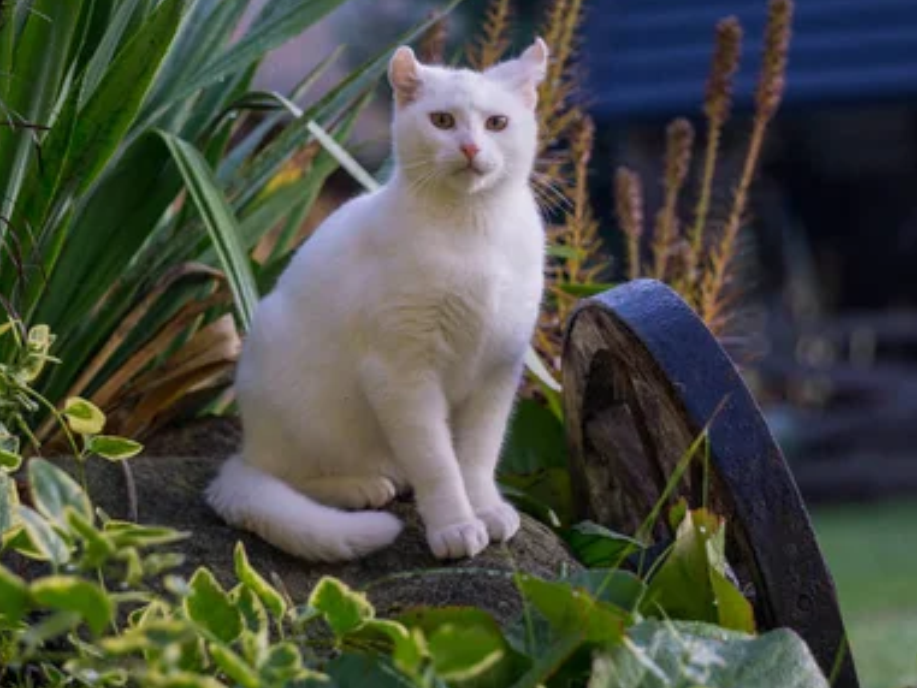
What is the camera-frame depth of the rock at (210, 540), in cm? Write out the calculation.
Edge pixels: (58, 455), (520, 600)
True span parallel to the image plane ≈ 34.3 cm
Apparent span = √((520 - 58)² + (600 - 455)²) = 484 px
Focal length ≈ 5140 px
Distance = focal length × true span / apparent span = 5140 × 34.3 / 484 = 364.3 cm
